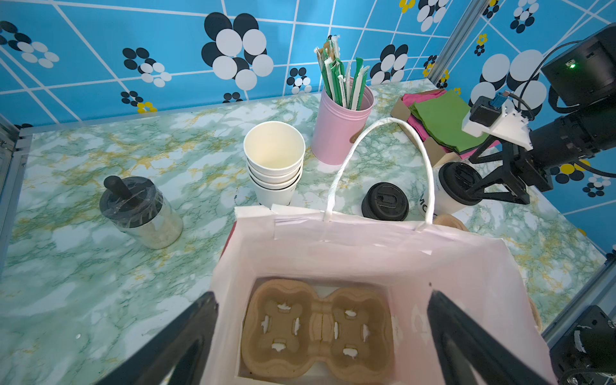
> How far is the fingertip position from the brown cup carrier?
27.7cm
